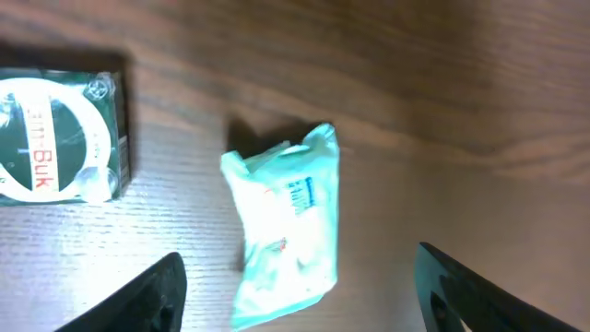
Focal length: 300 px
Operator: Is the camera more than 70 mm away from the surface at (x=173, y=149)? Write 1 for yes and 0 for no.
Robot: 1
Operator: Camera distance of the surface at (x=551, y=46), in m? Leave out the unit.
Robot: 0.249
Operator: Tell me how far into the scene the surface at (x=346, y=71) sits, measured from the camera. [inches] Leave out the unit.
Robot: 7.7
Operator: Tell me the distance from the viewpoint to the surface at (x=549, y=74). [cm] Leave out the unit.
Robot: 25.6
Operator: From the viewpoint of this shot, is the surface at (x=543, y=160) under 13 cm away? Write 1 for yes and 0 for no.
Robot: 0
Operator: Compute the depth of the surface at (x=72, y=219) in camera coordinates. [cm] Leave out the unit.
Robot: 16.6
